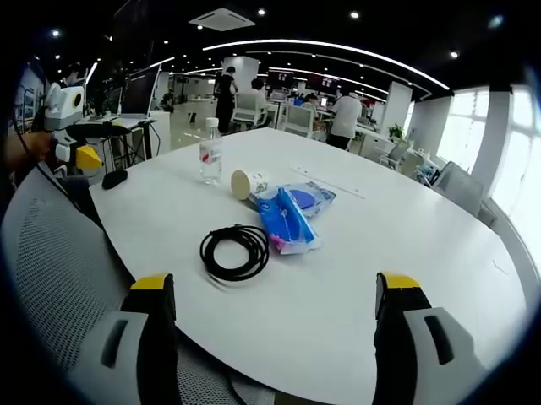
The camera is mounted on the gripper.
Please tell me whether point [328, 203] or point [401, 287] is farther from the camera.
Point [328, 203]
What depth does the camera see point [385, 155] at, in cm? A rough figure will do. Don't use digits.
Two hundred forty-eight centimetres
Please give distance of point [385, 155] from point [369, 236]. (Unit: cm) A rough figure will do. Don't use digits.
Two hundred seventy-five centimetres
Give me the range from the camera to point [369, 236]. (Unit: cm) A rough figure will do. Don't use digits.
Thirty-eight centimetres
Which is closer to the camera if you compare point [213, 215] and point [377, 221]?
Point [213, 215]
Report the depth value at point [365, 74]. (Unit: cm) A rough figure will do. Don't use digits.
Four hundred thirty-six centimetres
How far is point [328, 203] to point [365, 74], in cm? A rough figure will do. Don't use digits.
Six hundred forty-five centimetres
